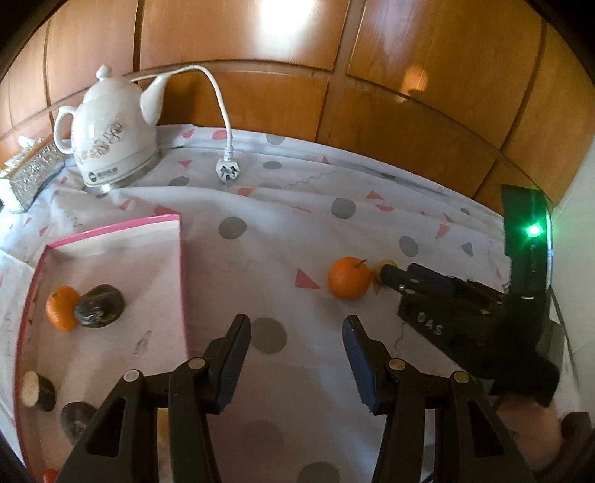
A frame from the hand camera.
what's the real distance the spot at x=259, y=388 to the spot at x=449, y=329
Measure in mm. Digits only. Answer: 125
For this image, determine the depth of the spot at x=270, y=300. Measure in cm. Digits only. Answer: 19
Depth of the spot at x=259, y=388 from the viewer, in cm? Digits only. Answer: 14
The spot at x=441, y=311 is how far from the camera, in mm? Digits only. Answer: 107
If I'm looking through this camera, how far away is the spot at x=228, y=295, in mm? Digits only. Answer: 180
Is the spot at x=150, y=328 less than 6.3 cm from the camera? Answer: No
